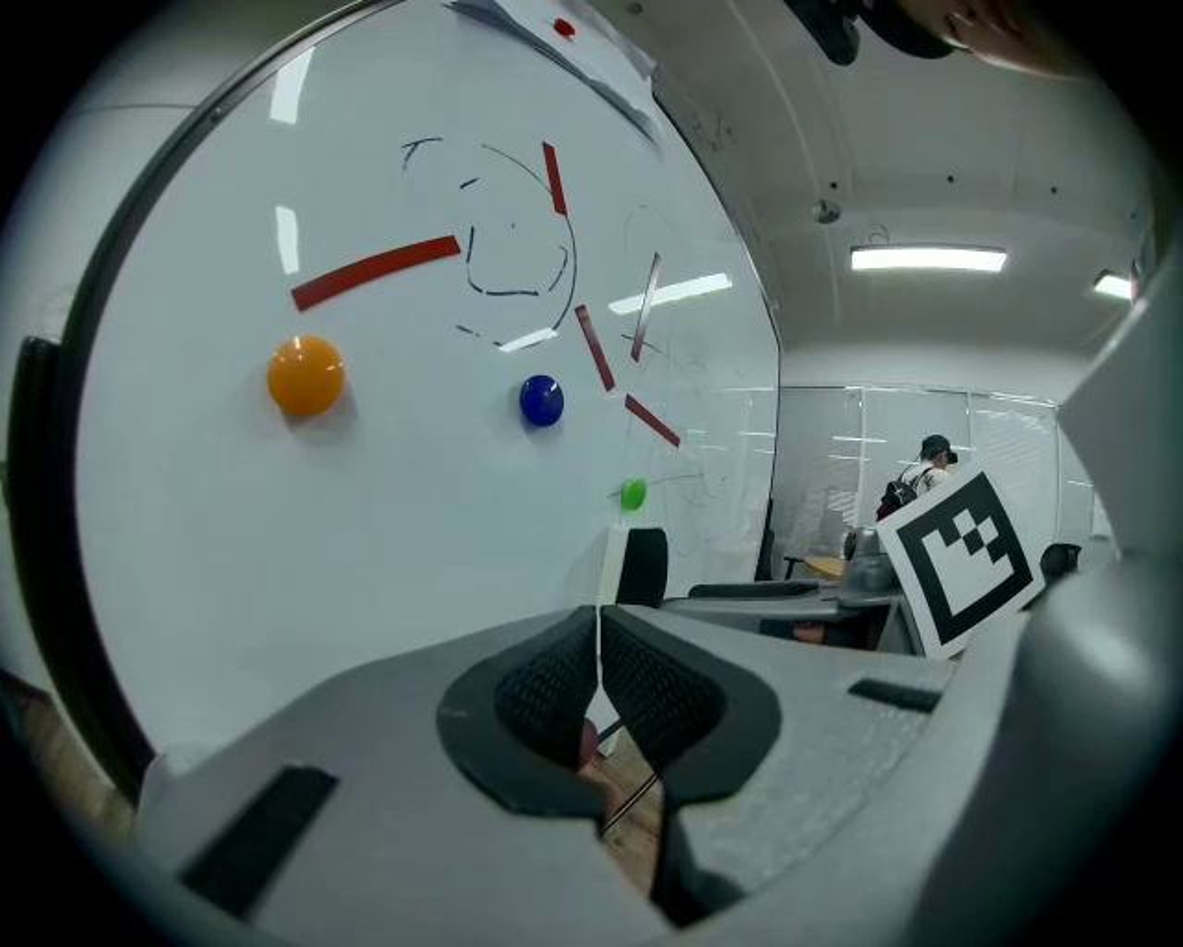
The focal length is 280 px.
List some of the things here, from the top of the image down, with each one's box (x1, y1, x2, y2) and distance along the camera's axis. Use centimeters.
blue ball: [519, 375, 564, 427], 14.8 cm
green ball: [621, 477, 647, 510], 22.6 cm

